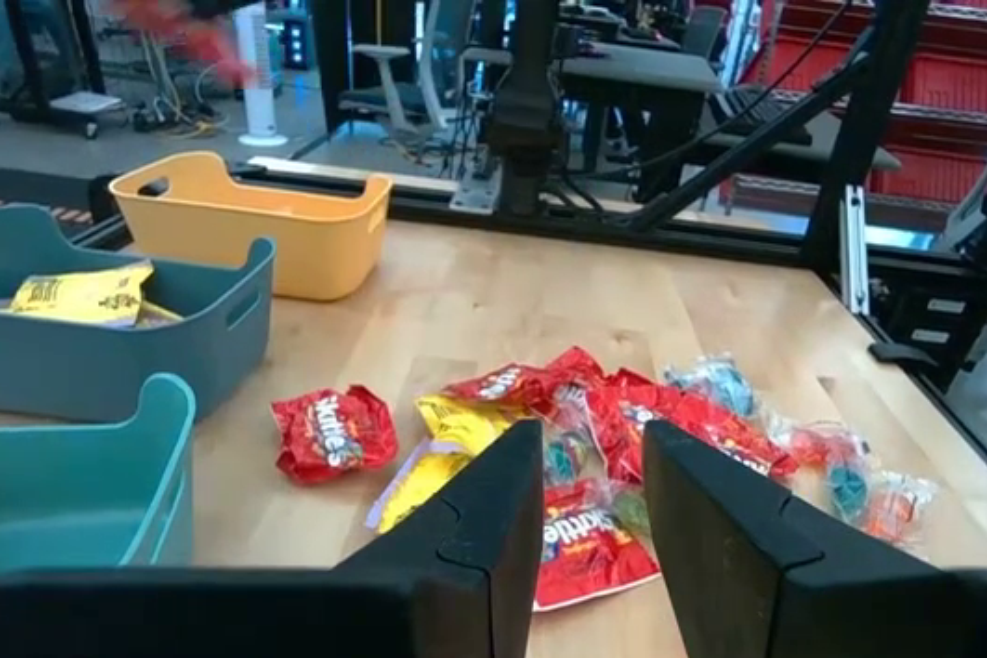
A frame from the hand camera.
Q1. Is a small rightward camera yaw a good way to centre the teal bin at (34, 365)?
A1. No.

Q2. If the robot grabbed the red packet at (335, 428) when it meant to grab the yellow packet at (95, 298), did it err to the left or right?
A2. Right.

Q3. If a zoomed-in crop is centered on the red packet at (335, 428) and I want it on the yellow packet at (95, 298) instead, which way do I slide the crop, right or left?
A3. Left.

